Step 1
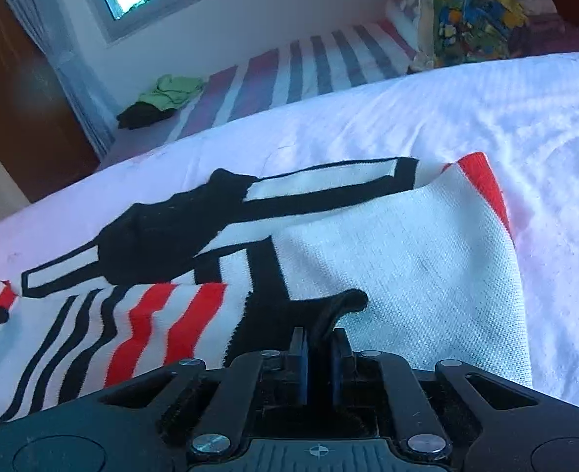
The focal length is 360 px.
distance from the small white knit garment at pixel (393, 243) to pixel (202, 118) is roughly 120 cm
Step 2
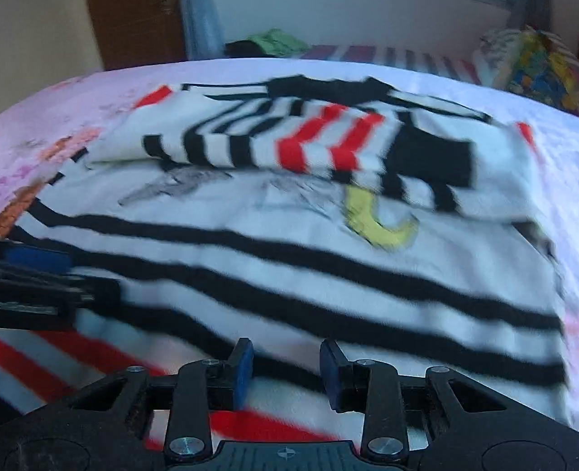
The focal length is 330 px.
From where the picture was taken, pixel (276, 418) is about 13 cm away.
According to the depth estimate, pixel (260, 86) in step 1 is 128 cm from the camera.
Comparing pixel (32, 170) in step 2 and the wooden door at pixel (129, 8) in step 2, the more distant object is the wooden door at pixel (129, 8) in step 2.
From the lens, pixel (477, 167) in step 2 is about 24 cm away.
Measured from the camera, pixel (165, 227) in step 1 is 29 cm away.
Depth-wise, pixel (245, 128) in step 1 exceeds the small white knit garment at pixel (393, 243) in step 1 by 20 cm.
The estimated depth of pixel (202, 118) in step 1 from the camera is 125 cm.
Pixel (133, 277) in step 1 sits 27 cm from the camera.
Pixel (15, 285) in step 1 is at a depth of 32 cm.
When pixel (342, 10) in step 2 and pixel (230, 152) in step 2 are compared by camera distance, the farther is pixel (342, 10) in step 2.
